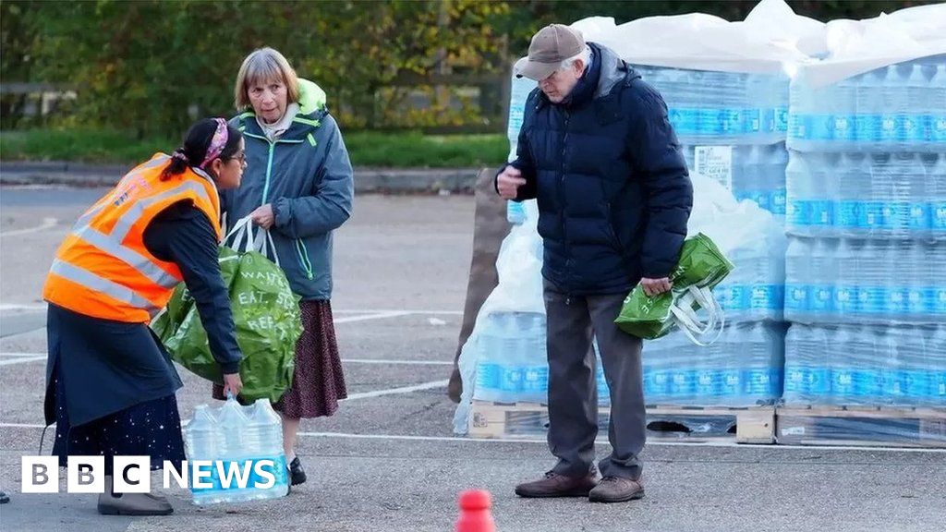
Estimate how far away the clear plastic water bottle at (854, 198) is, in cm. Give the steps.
Opposite edges: (851, 152), (851, 233)
Physical span ≈ 35.7 cm
Span in pixels = 233 - 152 = 81 px
Focal length ≈ 3450 px
Depth = focal length * physical span / span in pixels = 3450 * 35.7 / 81 = 1520.6 cm
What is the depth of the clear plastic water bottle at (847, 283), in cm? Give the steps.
Opposite edges: (849, 240), (846, 316)
Physical span ≈ 33.9 cm
Span in pixels = sqrt((849 - 846)^2 + (316 - 240)^2) = 76 px
Depth = focal length * physical span / span in pixels = 3450 * 33.9 / 76 = 1538.9 cm
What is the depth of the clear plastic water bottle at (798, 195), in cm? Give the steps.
Opposite edges: (796, 151), (797, 229)
Physical span ≈ 34.5 cm
Span in pixels = sqrt((797 - 796)^2 + (229 - 151)^2) = 78 px
Depth = focal length * physical span / span in pixels = 3450 * 34.5 / 78 = 1526.0 cm
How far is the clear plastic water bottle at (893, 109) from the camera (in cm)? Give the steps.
Opposite edges: (893, 64), (893, 147)
Physical span ≈ 36.6 cm
Span in pixels = 147 - 64 = 83 px
Depth = focal length * physical span / span in pixels = 3450 * 36.6 / 83 = 1521.3 cm
